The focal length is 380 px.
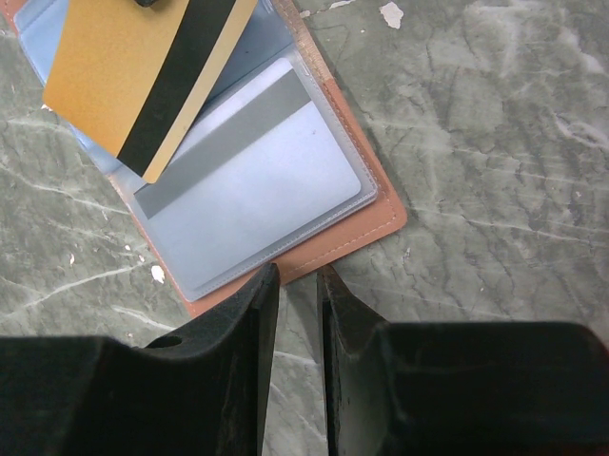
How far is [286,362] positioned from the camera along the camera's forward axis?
0.543ft

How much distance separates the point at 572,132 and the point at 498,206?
0.033m

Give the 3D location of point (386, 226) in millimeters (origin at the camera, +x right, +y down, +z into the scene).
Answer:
(27, 0, 137)

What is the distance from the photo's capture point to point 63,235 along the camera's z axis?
6.95 inches

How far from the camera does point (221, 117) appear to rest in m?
0.139

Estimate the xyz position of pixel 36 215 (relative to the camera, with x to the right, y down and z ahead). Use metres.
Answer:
(-0.132, -0.005, 0.177)

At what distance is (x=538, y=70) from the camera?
122 mm

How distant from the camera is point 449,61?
0.126 m

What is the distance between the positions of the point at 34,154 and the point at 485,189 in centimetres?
19.4

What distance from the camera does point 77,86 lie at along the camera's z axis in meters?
0.139

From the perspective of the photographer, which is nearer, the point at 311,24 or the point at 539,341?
the point at 539,341

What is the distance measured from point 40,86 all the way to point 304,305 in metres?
0.149

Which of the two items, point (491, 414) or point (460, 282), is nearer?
point (491, 414)

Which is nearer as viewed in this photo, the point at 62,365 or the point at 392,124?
the point at 62,365

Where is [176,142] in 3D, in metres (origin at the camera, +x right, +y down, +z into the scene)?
(-0.052, -0.032, 0.144)

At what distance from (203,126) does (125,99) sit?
0.030 meters

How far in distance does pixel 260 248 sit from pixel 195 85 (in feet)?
0.209

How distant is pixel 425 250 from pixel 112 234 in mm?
137

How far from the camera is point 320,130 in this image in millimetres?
128

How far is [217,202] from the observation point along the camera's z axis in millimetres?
145

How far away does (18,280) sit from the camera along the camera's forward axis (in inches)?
7.42
